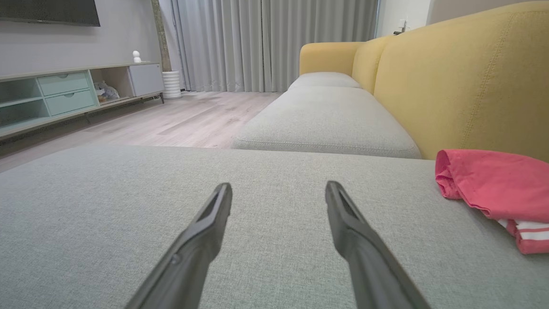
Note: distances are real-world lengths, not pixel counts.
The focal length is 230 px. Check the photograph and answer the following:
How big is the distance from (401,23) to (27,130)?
125.46 inches

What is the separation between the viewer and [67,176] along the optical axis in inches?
15.31

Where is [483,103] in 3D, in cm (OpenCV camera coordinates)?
(45.9, -11.2, 50.3)

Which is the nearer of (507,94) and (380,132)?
(507,94)

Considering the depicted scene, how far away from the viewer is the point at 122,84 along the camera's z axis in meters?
2.482

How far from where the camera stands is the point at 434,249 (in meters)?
0.225

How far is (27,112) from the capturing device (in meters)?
1.652

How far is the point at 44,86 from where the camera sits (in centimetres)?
167.1

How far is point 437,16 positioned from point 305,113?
123.4cm

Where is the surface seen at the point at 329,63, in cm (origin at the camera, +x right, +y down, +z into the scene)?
(61.0, -99.5, 263.6)

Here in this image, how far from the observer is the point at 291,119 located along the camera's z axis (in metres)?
0.762

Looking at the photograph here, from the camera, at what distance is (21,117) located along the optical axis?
1640 millimetres

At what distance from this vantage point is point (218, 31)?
11.591 ft

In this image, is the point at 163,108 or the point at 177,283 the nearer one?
the point at 177,283

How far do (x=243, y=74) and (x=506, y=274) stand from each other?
380.5cm

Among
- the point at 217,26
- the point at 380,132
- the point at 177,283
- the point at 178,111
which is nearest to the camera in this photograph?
the point at 177,283

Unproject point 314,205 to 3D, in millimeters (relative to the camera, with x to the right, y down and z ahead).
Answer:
(50, 64, 288)

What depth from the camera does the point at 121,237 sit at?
0.818ft

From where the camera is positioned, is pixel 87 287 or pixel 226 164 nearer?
pixel 87 287

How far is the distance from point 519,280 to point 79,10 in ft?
10.193

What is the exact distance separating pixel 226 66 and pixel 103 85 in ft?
5.860

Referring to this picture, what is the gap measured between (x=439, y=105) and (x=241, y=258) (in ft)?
2.221

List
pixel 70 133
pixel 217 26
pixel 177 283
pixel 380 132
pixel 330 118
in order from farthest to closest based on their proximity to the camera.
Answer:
pixel 217 26, pixel 70 133, pixel 330 118, pixel 380 132, pixel 177 283
